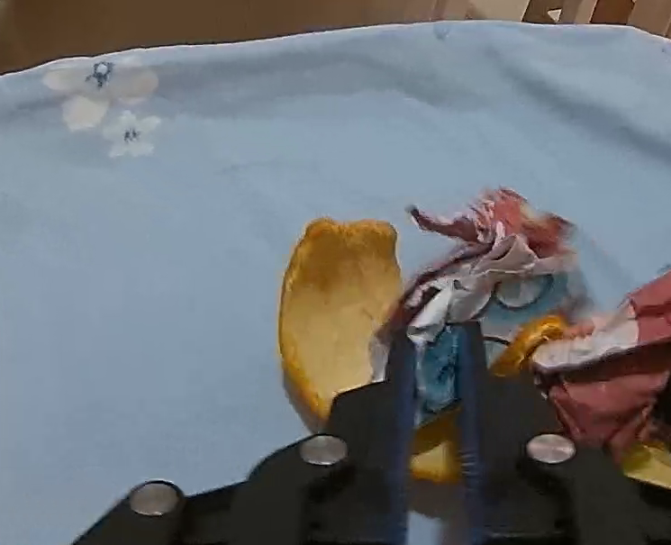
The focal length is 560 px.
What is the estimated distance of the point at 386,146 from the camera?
204 millimetres

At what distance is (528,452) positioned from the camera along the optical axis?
7.7 centimetres

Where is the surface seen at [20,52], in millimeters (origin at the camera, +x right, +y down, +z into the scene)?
(-757, -466, 1065)

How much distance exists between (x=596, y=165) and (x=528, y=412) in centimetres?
15.1

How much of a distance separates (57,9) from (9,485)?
1.40 metres

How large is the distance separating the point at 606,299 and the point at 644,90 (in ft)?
0.40

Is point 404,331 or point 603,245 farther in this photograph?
point 603,245

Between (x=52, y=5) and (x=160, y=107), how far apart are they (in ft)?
4.36

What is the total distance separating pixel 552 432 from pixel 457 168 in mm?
134

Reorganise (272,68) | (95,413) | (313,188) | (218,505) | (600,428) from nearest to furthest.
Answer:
(218,505) < (600,428) < (95,413) < (313,188) < (272,68)

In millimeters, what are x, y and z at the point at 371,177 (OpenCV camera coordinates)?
(13, -34, 195)

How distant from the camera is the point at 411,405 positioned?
0.10 m

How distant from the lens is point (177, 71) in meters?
0.21

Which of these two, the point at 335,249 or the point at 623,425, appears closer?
the point at 623,425

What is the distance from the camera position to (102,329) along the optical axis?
156 mm

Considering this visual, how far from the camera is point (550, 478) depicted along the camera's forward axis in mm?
73

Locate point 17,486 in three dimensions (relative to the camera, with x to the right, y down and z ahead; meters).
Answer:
(-0.089, 0.060, 0.126)

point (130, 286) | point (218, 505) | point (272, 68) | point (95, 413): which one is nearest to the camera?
point (218, 505)

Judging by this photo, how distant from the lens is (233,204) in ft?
0.60

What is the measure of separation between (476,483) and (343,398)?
0.108 feet

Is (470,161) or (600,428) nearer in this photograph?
(600,428)

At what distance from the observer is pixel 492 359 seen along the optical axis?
0.12m

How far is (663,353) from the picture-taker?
0.11 meters
